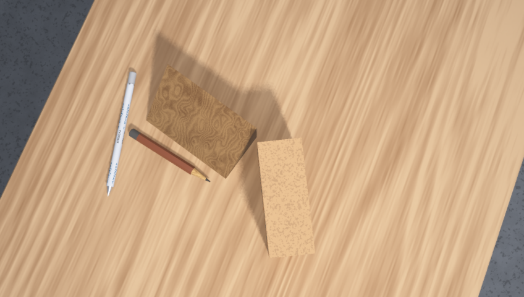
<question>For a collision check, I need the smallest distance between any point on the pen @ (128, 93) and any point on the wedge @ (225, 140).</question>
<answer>about 2.1 centimetres</answer>
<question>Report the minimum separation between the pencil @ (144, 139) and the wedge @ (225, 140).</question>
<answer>about 1.1 centimetres</answer>
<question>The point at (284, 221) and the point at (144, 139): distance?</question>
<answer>about 19.3 centimetres</answer>
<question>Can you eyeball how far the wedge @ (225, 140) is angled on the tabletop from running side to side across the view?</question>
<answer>about 36 degrees</answer>
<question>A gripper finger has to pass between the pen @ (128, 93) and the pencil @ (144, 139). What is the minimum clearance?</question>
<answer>about 0.6 centimetres</answer>
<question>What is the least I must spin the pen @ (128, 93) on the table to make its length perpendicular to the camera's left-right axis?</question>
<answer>about 7 degrees</answer>
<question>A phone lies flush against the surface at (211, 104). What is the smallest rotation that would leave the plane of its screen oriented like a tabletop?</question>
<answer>about 44 degrees</answer>
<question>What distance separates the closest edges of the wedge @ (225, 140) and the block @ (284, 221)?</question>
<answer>about 1.1 centimetres</answer>
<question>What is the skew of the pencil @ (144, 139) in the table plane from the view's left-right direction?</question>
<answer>about 32 degrees</answer>
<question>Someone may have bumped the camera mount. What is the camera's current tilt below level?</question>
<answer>about 82 degrees</answer>
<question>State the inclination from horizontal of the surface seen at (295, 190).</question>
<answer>about 0 degrees</answer>
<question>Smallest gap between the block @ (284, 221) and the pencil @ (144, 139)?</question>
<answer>about 5.7 centimetres</answer>
